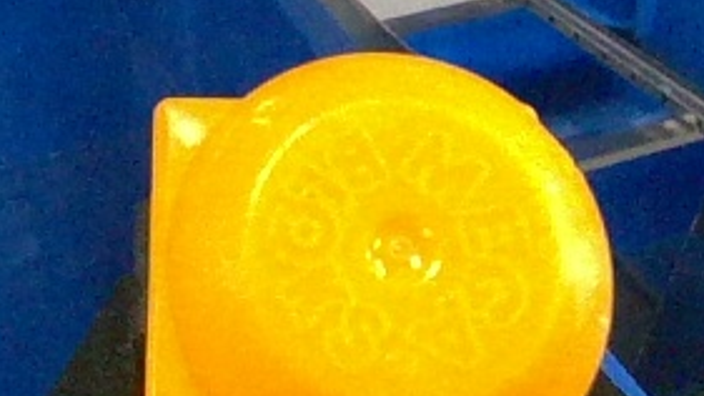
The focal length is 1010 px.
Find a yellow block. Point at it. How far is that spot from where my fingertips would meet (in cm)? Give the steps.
Where the fingertips would meet: pixel (302, 319), depth ~ 10.0 cm
Yellow block: pixel (382, 269), depth ~ 6.5 cm
Ahead = object depth - fingertip depth = 6.5 - 10.0 = -3.5 cm
Right of the fingertips ~ 0.2 cm
Down from the fingertips ~ -1.1 cm
Total distance = sqrt(ahead**2 + right**2 + down**2) = sqrt((-3.5)**2 + 0.2**2 + (-1.1)**2) = 3.7 cm
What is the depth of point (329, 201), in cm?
6.7
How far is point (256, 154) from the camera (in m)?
0.069
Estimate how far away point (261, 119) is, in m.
0.071
